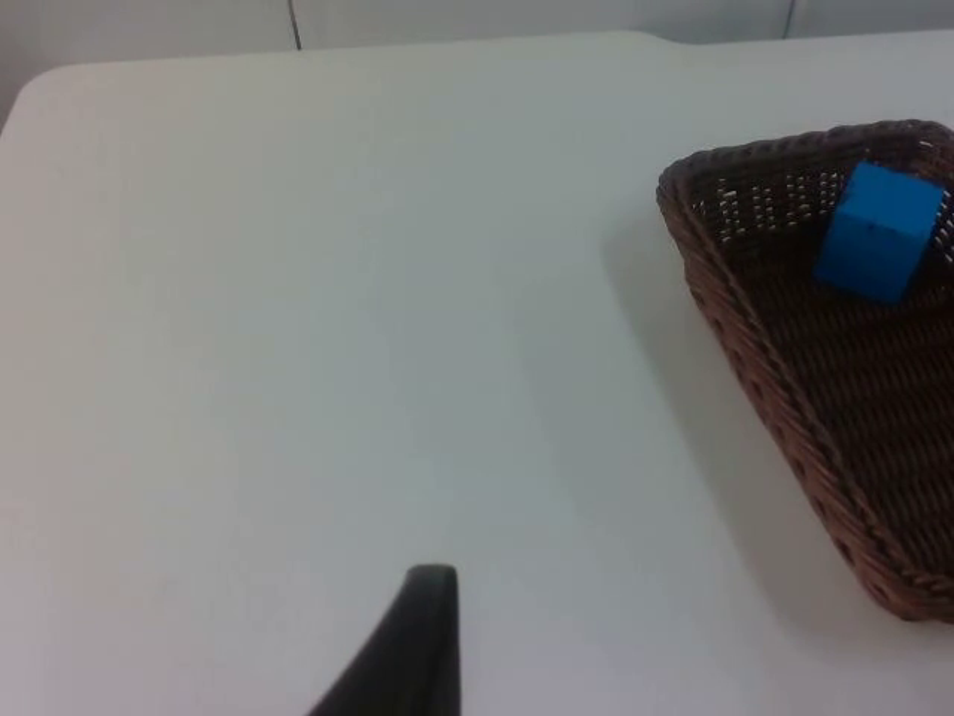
the basket distance to camera (inches) ... 19.4
the small blue block len (inches) ... 2.7
the small blue block width estimate (inches) ... 1.9
the small blue block depth value (inches) ... 19.3
